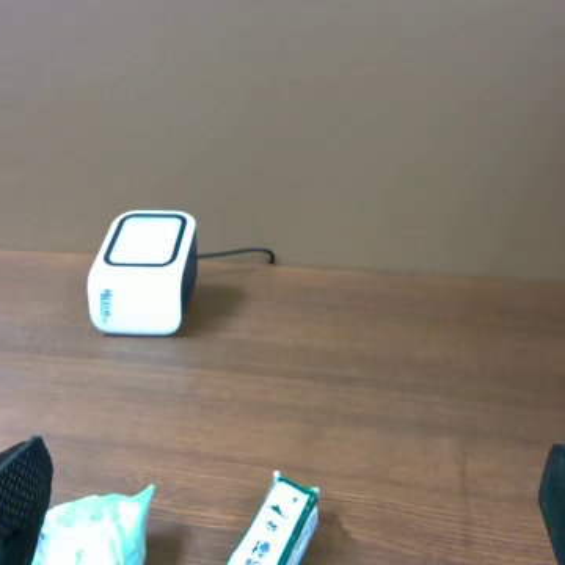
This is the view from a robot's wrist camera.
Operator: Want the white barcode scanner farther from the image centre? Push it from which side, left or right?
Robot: right
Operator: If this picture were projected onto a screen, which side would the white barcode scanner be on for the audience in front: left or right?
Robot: left
